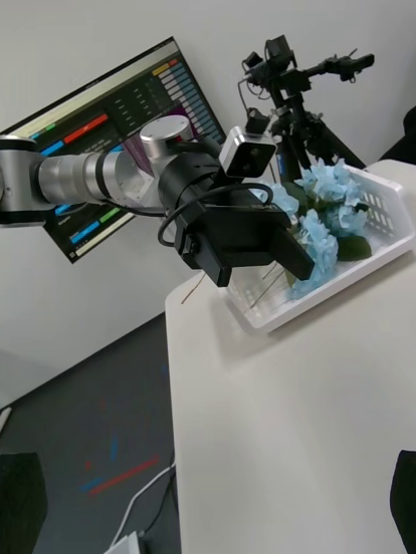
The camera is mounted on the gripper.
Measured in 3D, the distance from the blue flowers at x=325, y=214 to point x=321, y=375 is 0.34 m.
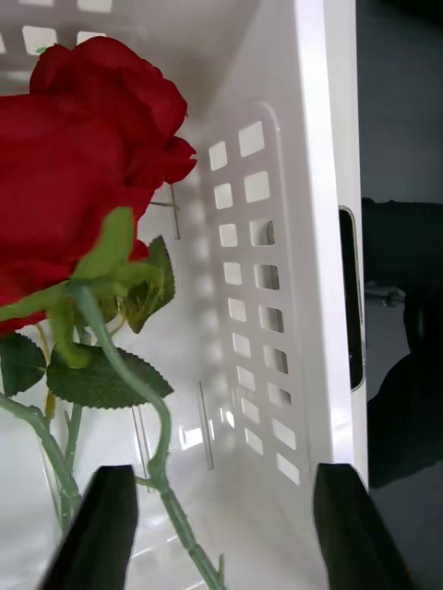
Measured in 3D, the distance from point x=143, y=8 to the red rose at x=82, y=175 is 0.09 m.
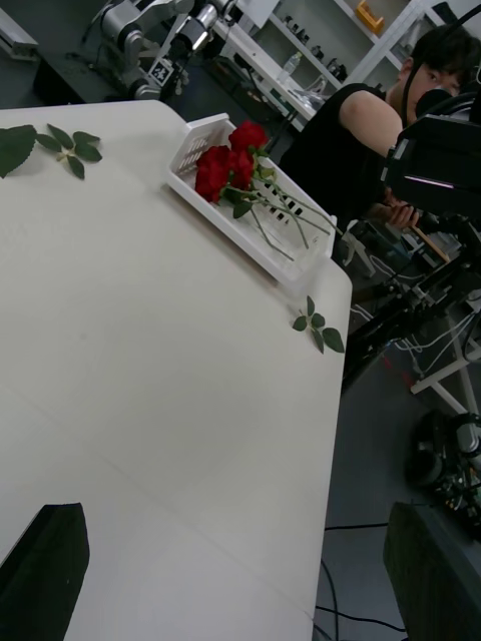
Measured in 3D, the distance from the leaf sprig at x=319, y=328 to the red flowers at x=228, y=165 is 0.39 m.
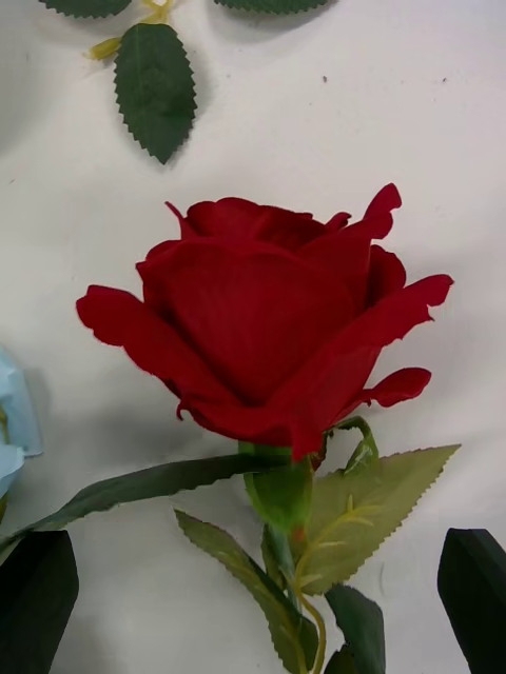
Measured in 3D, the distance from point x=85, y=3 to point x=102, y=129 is 0.04 m.
